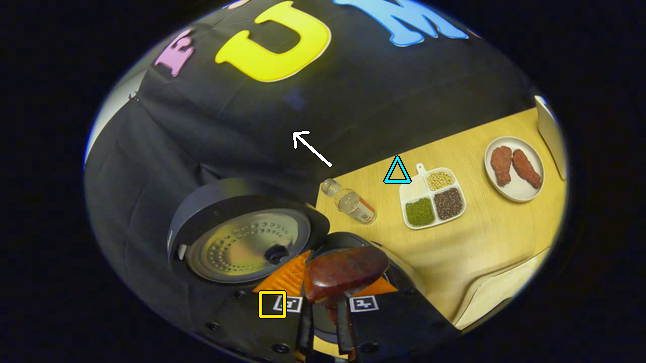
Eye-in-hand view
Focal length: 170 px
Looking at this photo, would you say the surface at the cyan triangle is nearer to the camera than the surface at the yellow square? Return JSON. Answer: {"estimate": false}
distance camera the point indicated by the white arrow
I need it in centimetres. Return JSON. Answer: {"estimate_cm": 53.4}
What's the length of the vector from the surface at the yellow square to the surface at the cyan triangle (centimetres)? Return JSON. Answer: {"estimate_cm": 50.9}
